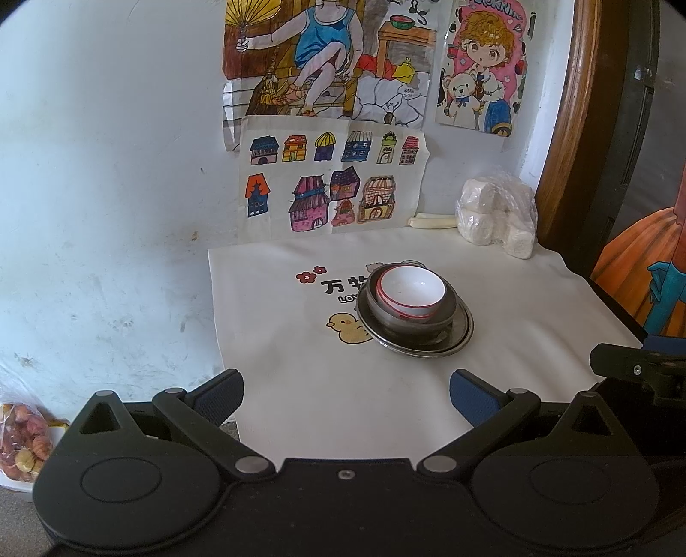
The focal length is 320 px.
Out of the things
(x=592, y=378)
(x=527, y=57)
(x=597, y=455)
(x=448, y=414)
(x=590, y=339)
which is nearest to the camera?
(x=597, y=455)

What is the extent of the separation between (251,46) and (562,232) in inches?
33.77

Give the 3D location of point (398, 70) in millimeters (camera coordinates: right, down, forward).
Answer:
(94, -405, 473)

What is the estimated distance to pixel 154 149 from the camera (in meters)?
0.405

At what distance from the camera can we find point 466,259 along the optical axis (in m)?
0.623

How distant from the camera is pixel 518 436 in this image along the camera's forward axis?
7.5cm

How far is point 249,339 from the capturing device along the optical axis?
1.327 ft

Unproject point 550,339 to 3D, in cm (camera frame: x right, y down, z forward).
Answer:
(34.7, 7.8, 46.0)

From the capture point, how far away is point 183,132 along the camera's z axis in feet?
1.345

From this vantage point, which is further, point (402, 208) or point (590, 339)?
point (402, 208)

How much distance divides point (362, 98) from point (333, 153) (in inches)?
4.54

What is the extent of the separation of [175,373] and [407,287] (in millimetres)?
631

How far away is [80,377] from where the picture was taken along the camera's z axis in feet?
1.926

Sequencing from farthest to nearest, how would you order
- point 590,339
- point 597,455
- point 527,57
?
1. point 527,57
2. point 590,339
3. point 597,455

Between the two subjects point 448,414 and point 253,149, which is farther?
point 253,149

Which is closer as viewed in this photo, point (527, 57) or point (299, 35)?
point (299, 35)

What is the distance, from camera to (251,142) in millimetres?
469

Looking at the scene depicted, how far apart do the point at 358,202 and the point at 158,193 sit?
0.383m

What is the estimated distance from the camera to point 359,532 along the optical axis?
41 mm

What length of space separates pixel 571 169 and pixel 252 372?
2.668ft

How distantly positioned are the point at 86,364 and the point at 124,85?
24.88 inches

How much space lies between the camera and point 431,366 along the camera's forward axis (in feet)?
1.321

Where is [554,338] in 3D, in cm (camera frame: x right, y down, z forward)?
(35.6, 7.7, 46.1)
